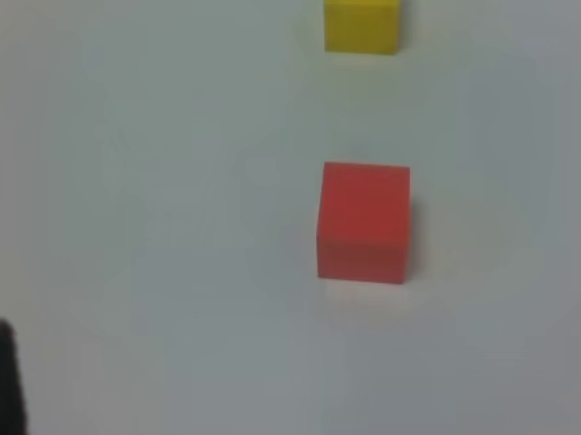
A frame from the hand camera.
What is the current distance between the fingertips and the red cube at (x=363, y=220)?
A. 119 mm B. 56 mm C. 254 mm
C. 254 mm
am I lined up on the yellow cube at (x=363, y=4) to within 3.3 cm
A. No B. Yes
A. No
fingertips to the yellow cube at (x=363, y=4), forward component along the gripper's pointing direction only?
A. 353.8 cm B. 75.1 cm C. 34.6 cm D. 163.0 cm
C. 34.6 cm
